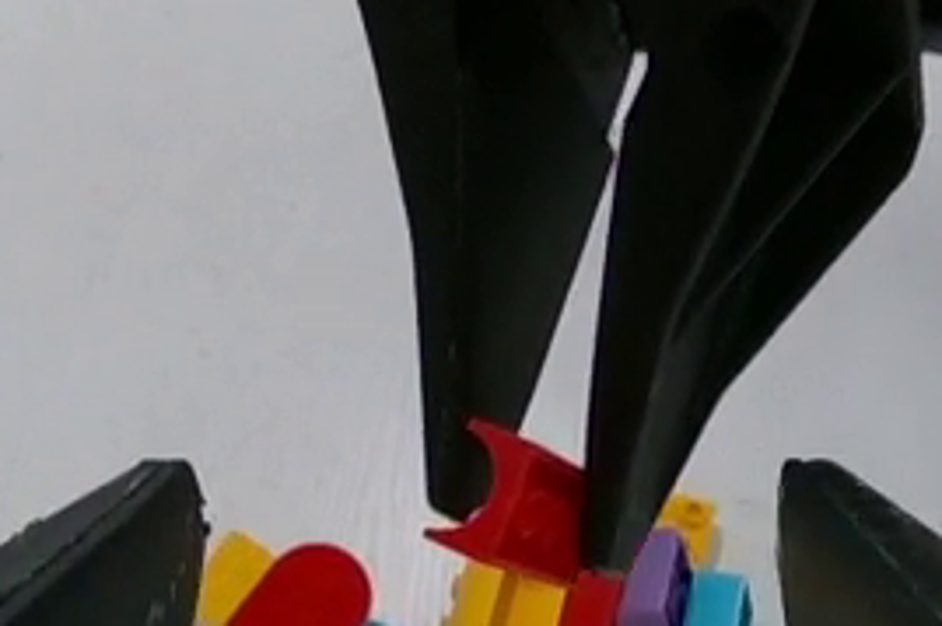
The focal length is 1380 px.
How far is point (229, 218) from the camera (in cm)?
63.7
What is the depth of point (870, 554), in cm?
10.9
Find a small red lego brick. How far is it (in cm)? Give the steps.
Pixel: (527, 529)
Edges: (500, 563), (543, 448)
Size in the image = sqrt((543 - 500)^2 + (563 - 448)^2) = 123 px
True size: about 1.6 cm
Depth = focal length * true size / size in the image = 1380 * 1.6 / 123 = 18.0 cm
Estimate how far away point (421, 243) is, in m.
0.176
